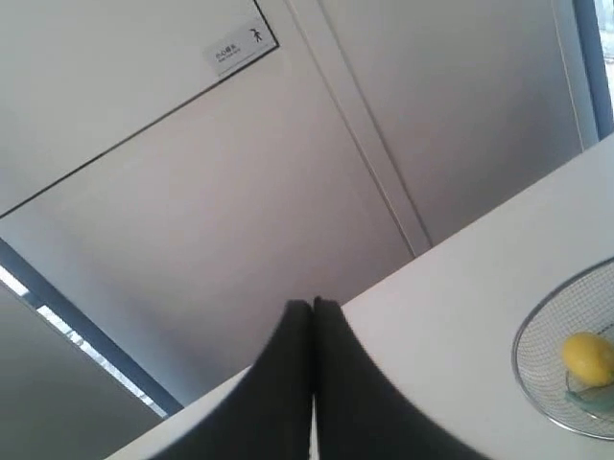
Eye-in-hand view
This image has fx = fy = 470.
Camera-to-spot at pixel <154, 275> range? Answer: around 111.5 centimetres
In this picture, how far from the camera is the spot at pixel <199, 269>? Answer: around 114.0 centimetres
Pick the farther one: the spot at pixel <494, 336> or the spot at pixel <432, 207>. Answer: the spot at pixel <432, 207>
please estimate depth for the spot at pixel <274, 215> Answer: around 114.1 centimetres
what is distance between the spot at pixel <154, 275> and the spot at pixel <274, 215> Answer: around 31.5 centimetres
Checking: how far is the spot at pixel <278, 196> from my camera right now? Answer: around 112.7 centimetres
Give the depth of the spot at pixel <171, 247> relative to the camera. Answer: around 109.9 centimetres
